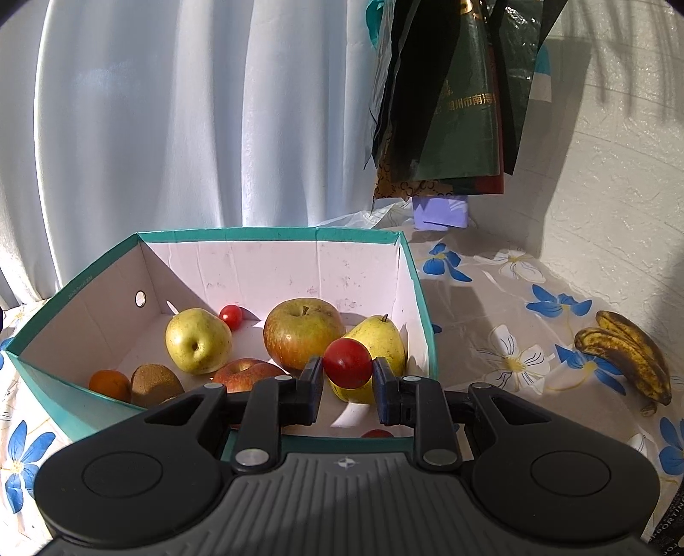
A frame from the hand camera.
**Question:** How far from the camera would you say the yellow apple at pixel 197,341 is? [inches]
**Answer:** 9.6 in.

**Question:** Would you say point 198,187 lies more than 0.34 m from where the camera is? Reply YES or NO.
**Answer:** YES.

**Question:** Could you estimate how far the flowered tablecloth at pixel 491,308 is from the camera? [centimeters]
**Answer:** 36.0 cm.

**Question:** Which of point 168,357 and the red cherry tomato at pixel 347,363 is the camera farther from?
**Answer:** Point 168,357.

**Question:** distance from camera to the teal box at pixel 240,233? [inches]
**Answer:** 11.5 in.

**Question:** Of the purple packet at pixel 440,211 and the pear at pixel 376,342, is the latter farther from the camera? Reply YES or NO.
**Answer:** NO.

